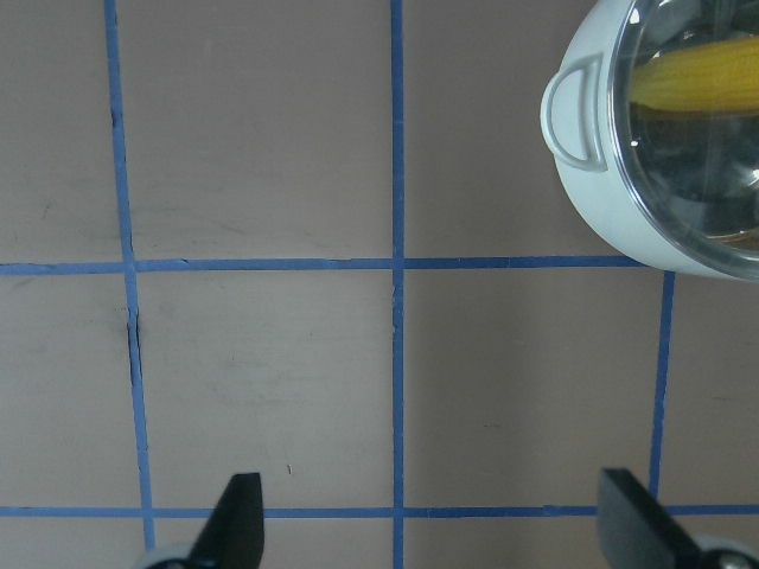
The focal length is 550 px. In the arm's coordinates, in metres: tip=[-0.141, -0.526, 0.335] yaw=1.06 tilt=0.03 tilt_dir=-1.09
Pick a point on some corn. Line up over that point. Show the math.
Corn: pixel (709, 77)
Spot straight below the gripper: (403, 300)
Error right in the image ≈ 0.211 m
Error up in the image ≈ 0.168 m
Image right, in the arm's axes = (cos(yaw), sin(yaw)) = (cos(1.06), sin(1.06)) = (0.489, 0.872)
Image up, in the arm's axes = (-sin(yaw), cos(yaw)) = (-0.872, 0.489)
Move = error right * image right + error up * image up = 0.211 * (0.489, 0.872) + 0.168 * (-0.872, 0.489) = (-0.043, 0.266) m
Goal = tip + move = (-0.141, -0.526) + (-0.043, 0.266) = (-0.184, -0.260) m
Length of the move = sqrt((-0.043)^2 + 0.266^2) = 0.269 m
Already lined up (within 0.02 m)? 0.269 >= 0.02, so no
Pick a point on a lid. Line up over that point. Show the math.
Lid: pixel (683, 83)
Spot straight below the gripper: (403, 300)
Error right in the image ≈ 0.194 m
Error up in the image ≈ 0.165 m
Image right, in the arm's axes = (cos(yaw), sin(yaw)) = (cos(1.06), sin(1.06)) = (0.489, 0.872)
Image up, in the arm's axes = (-sin(yaw), cos(yaw)) = (-0.872, 0.489)
Move = error right * image right + error up * image up = 0.194 * (0.489, 0.872) + 0.165 * (-0.872, 0.489) = (-0.049, 0.250) m
Goal = tip + move = (-0.141, -0.526) + (-0.049, 0.250) = (-0.190, -0.276) m
Length of the move = sqrt((-0.049)^2 + 0.250^2) = 0.255 m
Already lined up (within 0.02 m)? 0.255 >= 0.02, so no
